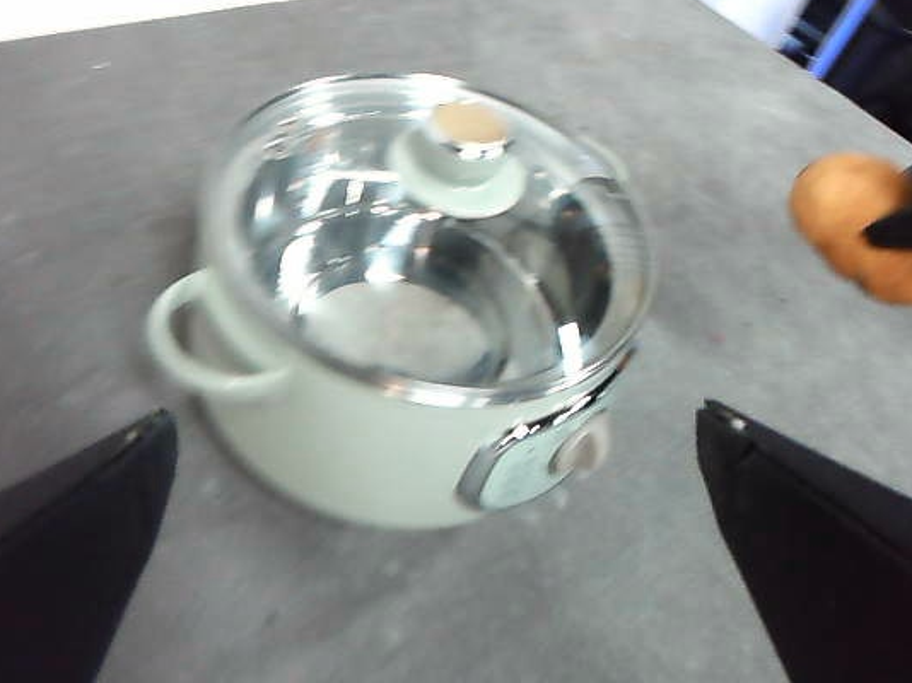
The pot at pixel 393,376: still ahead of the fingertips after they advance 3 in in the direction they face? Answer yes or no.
yes

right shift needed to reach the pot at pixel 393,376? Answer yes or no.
no

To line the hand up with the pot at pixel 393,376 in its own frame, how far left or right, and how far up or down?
0.8 in left, 3.4 in down

